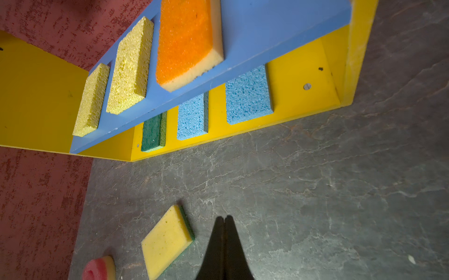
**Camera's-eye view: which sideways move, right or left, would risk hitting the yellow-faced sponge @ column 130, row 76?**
left

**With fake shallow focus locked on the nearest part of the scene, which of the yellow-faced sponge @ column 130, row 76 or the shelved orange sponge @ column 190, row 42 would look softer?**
the yellow-faced sponge

